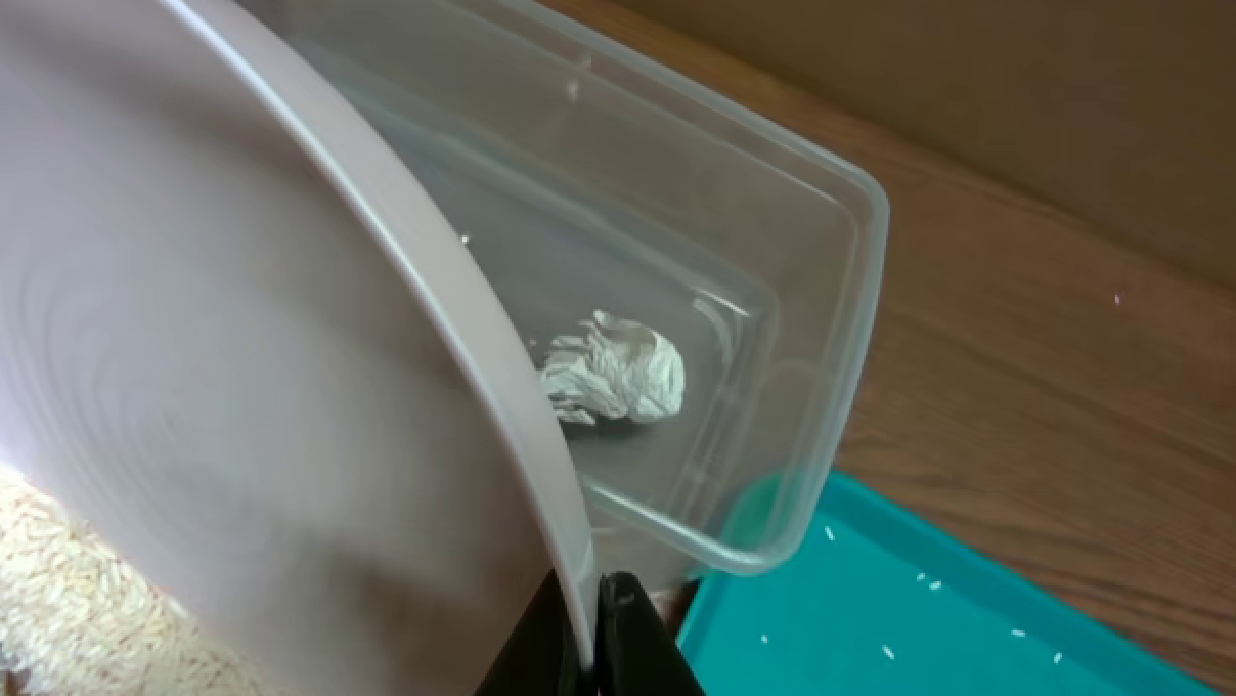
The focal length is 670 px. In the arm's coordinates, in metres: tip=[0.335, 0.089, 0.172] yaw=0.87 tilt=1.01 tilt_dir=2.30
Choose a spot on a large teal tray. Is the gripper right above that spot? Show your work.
Large teal tray: pixel (792, 631)
Spot straight below the gripper: (481, 694)
Offset right in the image ~ 0.129 m
Offset up in the image ~ 0.027 m
Image right, in the arm's axes = (cos(yaw), sin(yaw)) = (cos(0.87), sin(0.87)) = (0.645, 0.764)
Image up, in the arm's axes = (-sin(yaw), cos(yaw)) = (-0.764, 0.645)
Move = offset right * image right + offset up * image up = 0.129 * (0.645, 0.764) + 0.027 * (-0.764, 0.645) = (0.063, 0.116) m
Goal = tip + move = (0.335, 0.089) + (0.063, 0.116) = (0.398, 0.205) m
Length of the move = sqrt(0.063**2 + 0.116**2) = 0.132 m
Lined up (within 0.02 m)? 0.132 >= 0.02, so no
